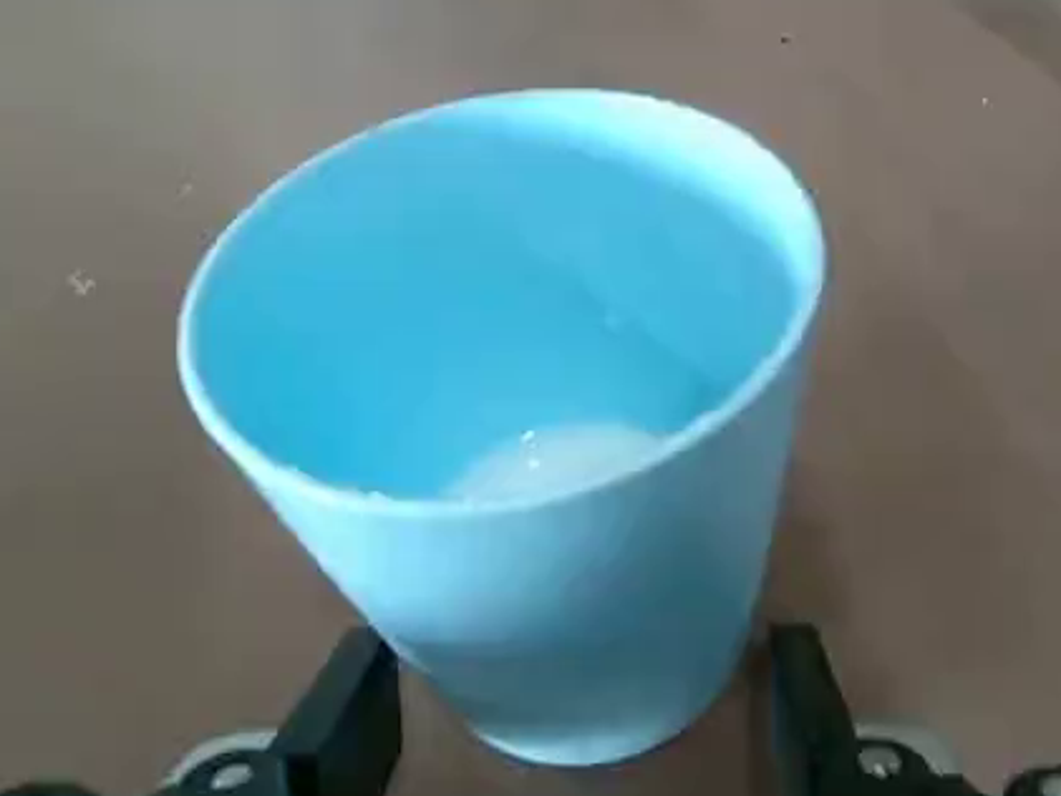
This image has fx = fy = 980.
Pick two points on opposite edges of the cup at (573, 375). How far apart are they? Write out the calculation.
Actual size ≈ 7.0 cm
Endpoints: (334, 581), (801, 181)
Apparent size = sqrt((801 - 334)^2 + (581 - 181)^2) = 615 px
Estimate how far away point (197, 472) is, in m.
0.208
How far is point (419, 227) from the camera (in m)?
0.141
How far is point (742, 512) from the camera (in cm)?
11.2
